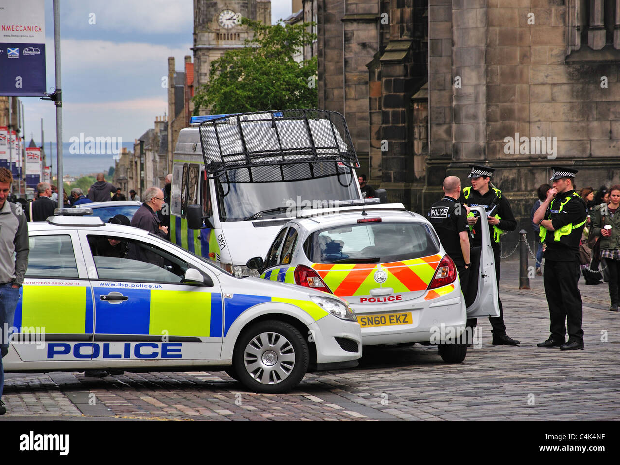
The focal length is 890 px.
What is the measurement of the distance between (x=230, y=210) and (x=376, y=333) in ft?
14.2

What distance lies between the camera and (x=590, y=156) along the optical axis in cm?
2248

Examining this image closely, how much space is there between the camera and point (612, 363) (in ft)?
30.2

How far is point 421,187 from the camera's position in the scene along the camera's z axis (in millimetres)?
26305

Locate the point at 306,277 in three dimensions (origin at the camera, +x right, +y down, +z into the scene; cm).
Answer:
(-4, 45, 896)

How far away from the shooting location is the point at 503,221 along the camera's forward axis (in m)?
10.6

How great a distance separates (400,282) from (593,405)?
2.54m

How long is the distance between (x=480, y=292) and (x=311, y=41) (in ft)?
177

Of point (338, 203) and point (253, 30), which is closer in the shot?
point (338, 203)

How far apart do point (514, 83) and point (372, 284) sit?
14.7 metres

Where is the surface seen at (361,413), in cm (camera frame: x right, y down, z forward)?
(41, 144, 715)

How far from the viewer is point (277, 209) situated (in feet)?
42.0

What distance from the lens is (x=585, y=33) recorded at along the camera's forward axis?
888 inches

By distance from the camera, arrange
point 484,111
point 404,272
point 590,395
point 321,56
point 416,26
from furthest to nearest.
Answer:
1. point 321,56
2. point 416,26
3. point 484,111
4. point 404,272
5. point 590,395

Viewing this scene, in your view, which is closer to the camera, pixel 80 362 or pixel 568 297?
pixel 80 362

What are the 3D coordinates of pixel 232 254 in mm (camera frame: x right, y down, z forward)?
(-1012, 293, 11674)

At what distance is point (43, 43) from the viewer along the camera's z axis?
53.0 ft

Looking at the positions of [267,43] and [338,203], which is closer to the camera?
[338,203]

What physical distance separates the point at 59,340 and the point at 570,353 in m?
5.58

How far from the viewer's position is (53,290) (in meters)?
7.71

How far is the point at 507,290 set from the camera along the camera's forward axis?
16835mm

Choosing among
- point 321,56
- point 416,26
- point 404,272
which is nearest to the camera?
point 404,272

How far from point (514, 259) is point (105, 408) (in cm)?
1637
